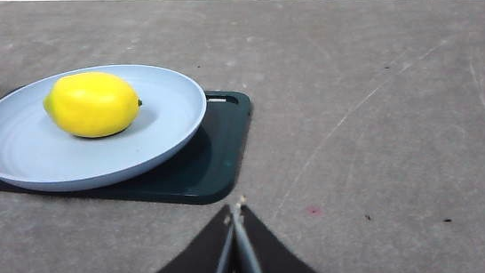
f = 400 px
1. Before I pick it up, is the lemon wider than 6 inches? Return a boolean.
false
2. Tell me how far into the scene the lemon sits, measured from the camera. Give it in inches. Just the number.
13.0
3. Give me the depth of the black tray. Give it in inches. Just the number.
13.3
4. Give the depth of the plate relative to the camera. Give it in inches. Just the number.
14.9
